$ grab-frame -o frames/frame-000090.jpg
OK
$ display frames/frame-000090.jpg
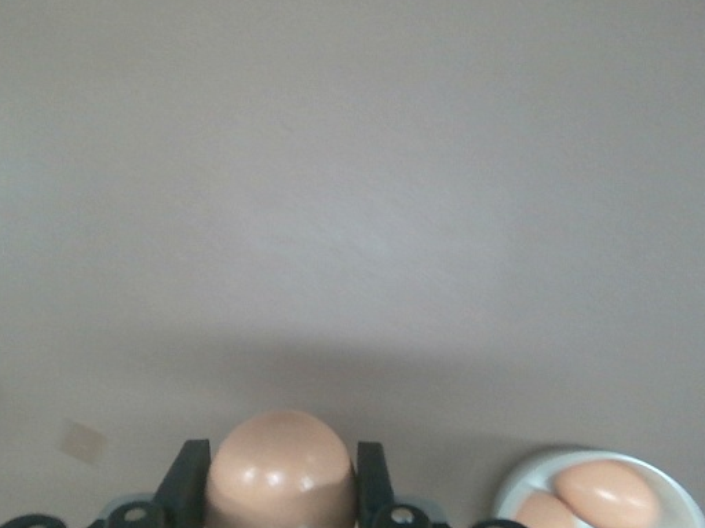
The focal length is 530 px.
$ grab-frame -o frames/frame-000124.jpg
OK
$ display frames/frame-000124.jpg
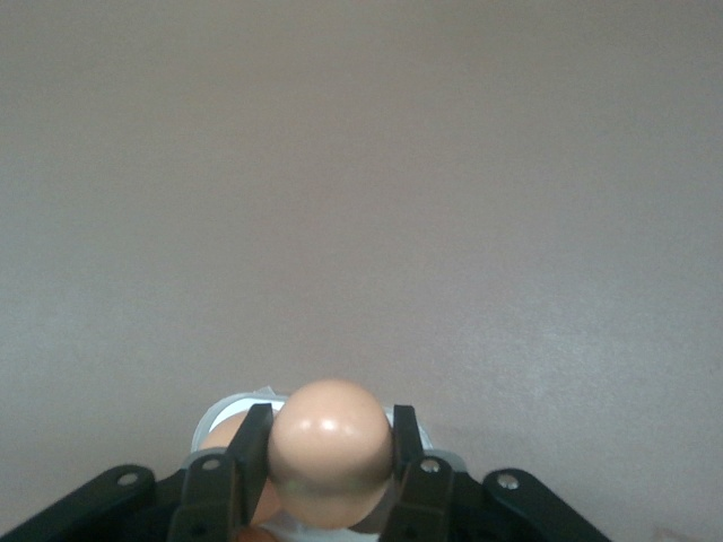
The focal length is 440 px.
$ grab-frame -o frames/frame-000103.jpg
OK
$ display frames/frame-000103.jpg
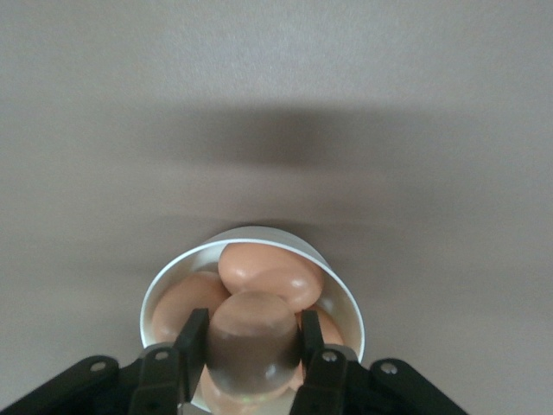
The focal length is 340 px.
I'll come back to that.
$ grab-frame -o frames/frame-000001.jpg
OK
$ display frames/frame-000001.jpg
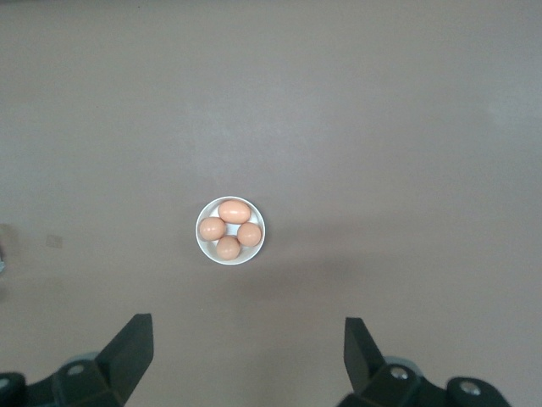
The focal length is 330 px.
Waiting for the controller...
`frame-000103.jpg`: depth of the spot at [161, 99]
It's about 18.4 centimetres away.

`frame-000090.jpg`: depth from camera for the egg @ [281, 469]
Maybe 13.9 centimetres.

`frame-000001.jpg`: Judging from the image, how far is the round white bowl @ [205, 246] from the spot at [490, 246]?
They're about 53.3 centimetres apart.

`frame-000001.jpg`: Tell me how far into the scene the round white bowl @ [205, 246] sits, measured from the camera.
Maybe 57.4 centimetres.

